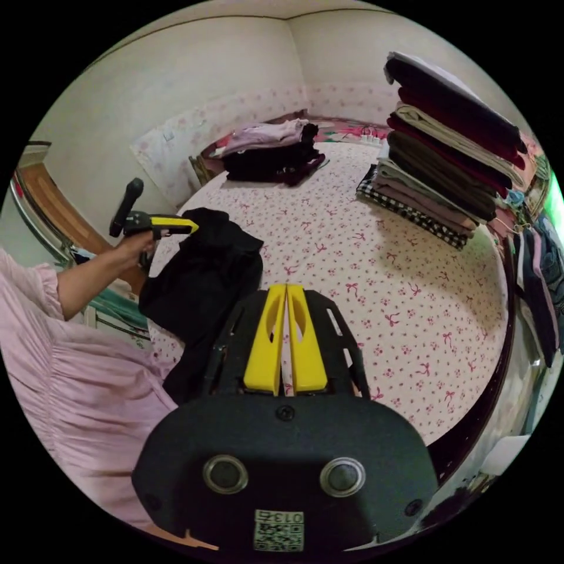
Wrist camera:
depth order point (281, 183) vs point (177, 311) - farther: Point (281, 183)
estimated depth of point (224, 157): 67.1 centimeters
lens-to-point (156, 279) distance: 49.6 centimeters
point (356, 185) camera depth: 58.5 centimeters
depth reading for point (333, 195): 57.1 centimeters
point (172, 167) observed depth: 158.7 centimeters
